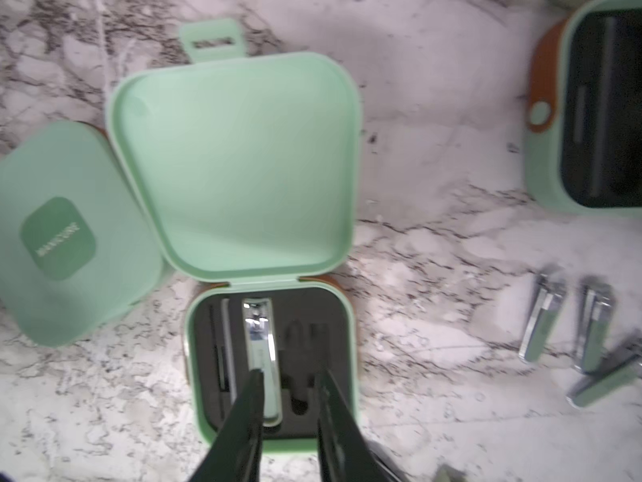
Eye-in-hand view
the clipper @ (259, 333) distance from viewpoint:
16.8 cm
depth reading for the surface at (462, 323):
19.5 cm
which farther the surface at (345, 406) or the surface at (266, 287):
the surface at (266, 287)
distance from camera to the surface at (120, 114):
10.0 cm
